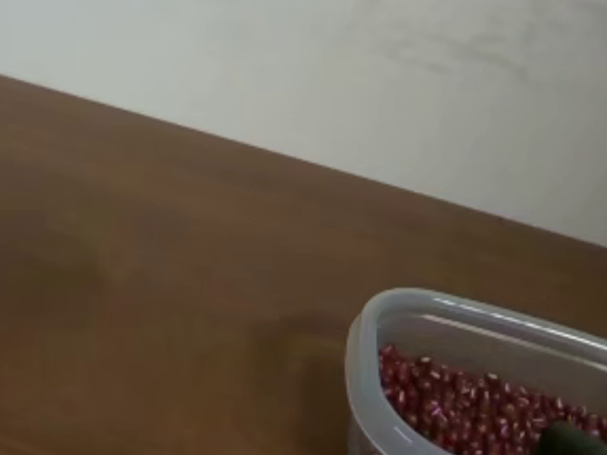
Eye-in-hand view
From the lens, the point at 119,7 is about 58.0 cm away.
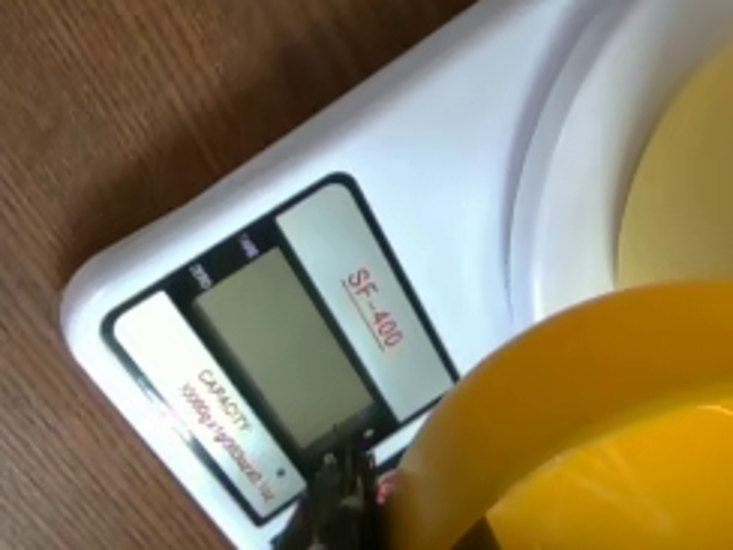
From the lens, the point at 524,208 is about 20.6 cm away.
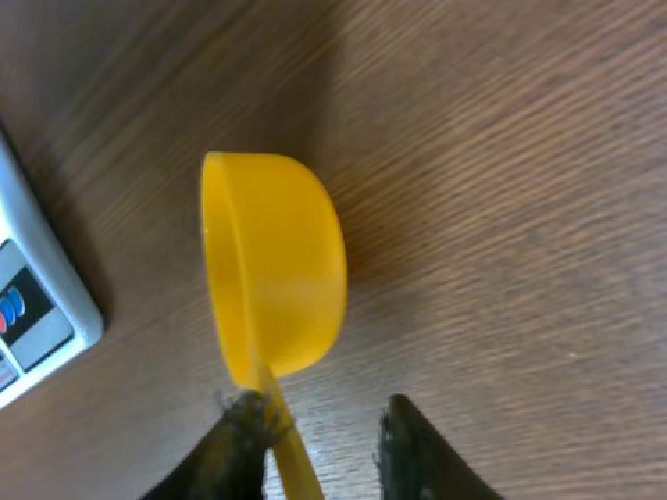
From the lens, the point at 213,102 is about 16.1 cm away.
